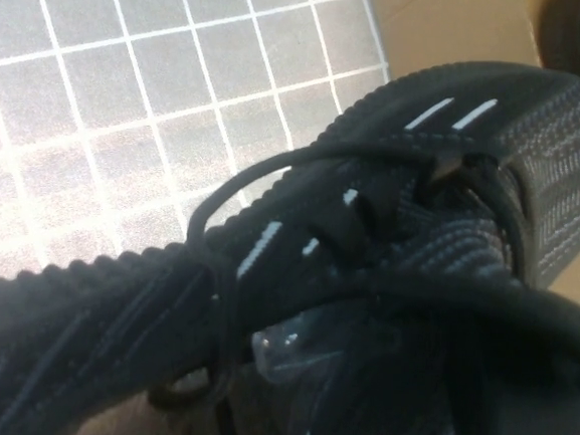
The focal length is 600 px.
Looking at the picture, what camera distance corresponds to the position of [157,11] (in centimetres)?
35.4

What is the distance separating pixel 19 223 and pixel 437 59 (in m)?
0.248

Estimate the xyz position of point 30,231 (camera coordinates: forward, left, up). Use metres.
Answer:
(0.324, 0.140, -0.008)

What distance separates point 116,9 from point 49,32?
0.039m

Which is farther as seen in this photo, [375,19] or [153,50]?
[375,19]

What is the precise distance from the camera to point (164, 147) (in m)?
0.350

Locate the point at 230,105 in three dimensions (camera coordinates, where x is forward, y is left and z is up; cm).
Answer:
(36.5, 3.6, 6.8)

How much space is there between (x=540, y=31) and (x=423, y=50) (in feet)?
0.424

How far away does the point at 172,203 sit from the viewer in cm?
35.0

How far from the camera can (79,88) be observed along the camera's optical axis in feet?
1.104

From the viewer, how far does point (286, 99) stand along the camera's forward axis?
378mm

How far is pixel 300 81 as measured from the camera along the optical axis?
382mm

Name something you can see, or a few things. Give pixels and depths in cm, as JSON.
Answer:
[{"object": "shoe box", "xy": [440, 11], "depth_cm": 33.4}]

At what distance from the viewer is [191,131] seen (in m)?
0.356

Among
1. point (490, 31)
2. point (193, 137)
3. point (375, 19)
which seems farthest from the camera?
point (375, 19)

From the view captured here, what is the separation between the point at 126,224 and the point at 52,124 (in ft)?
0.222

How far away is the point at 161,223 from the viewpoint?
34.8cm
